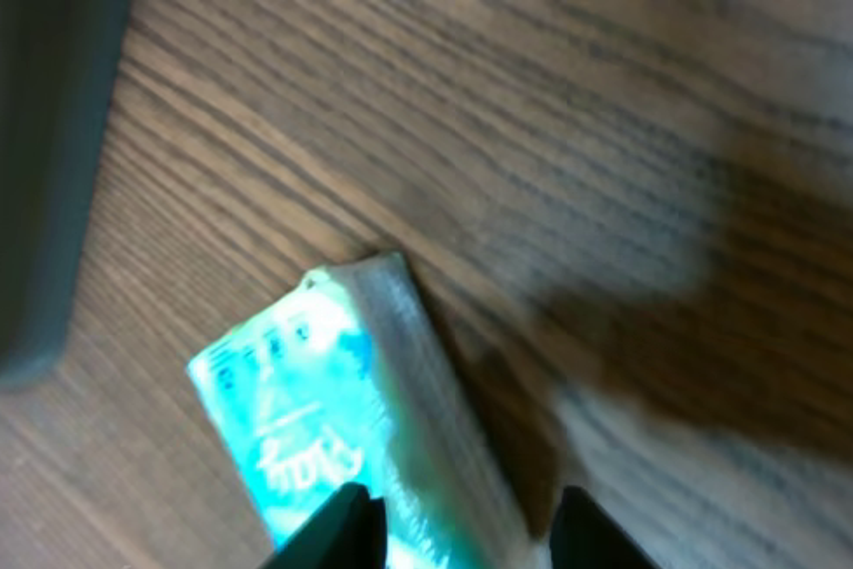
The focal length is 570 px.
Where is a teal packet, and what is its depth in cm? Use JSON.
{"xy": [325, 381], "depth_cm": 10.7}
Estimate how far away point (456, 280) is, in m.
0.122
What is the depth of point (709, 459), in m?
0.105
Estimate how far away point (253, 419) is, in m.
0.117
